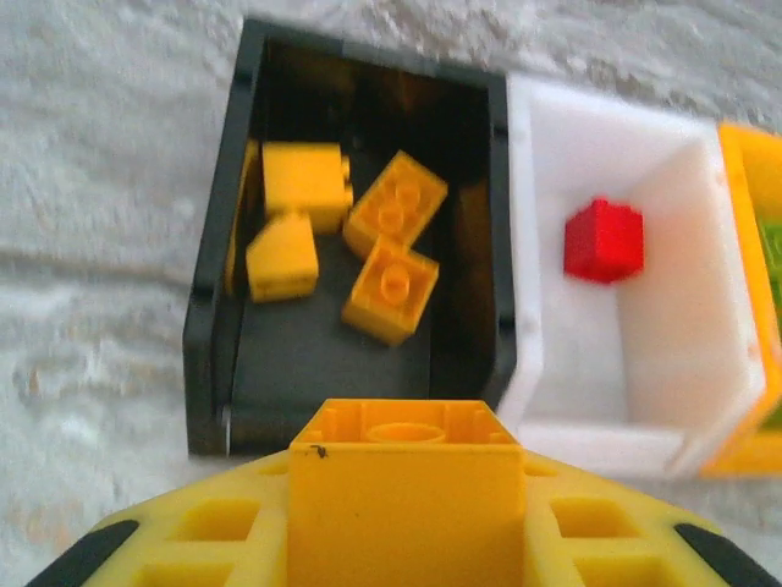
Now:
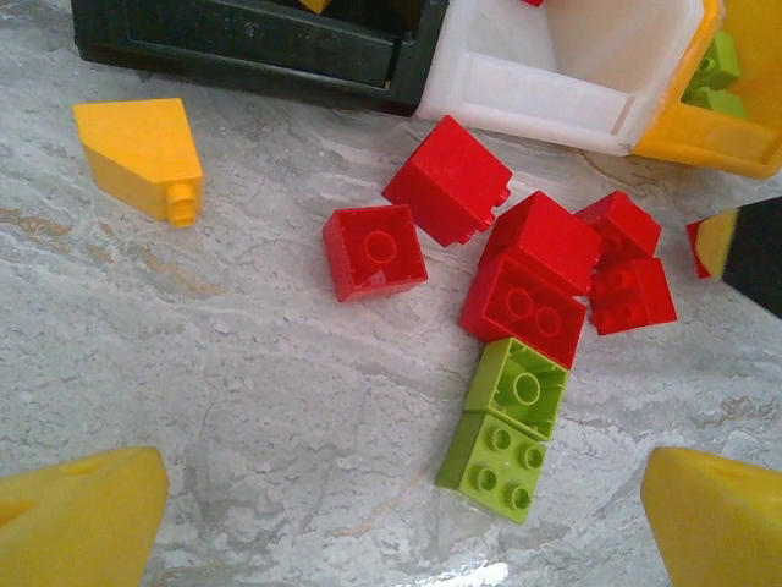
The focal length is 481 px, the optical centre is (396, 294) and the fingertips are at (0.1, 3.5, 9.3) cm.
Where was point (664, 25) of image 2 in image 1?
[726, 380]
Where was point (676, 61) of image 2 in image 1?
[739, 416]
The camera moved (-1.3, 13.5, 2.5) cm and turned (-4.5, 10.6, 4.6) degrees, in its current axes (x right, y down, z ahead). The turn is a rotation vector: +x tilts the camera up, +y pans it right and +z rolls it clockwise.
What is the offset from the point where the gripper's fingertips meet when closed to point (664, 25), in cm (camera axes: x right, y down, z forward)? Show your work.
Match in image 1: (726, 380)
Lens distortion: small
With the camera's turn undone = (726, 380) rotated by (4.5, -10.6, -4.6) degrees = (610, 314)
Disparity in y = 314 - 25 = 289 px
Pixels from centre = 314 - 294 = 20 px
Depth = (focal length × move down - pixels from centre × move ahead) / disparity = (481 × 13.5 - 20 × 2.5) / 289 = (6493.5 - 50) / 289 = 6443.5 / 289 = 22.3 cm
Right of the camera ≈ 12.6 cm
Down from the camera ≈ -12.7 cm
From the fingertips = (right, down, depth) - fingertips = (12.6, -12.7, 22.3) - (0.1, 3.5, 9.3) = (12.5, -16.2, 13.0) cm
Is that point where the fingertips would close? no
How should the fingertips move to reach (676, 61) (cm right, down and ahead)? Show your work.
Match in image 1: (739, 416)
Lens distortion: small
With the camera's turn undone = (739, 416) rotated by (4.5, -10.6, -4.6) degrees = (622, 345)
Disparity in y = 345 - 61 = 284 px
Pixels from centre = 345 - 294 = 51 px
Depth = (focal length × move down - pixels from centre × move ahead) / disparity = (481 × 13.5 - 51 × 2.5) / 284 = (6493.5 - 127.5) / 284 = 6366 / 284 = 22.4 cm
Right of the camera ≈ 13.2 cm
Down from the camera ≈ -11.0 cm
From the fingertips = (right, down, depth) - fingertips = (13.2, -11.0, 22.4) - (0.1, 3.5, 9.3) = (13.1, -14.5, 13.1) cm
Is that point where the fingertips would close? no
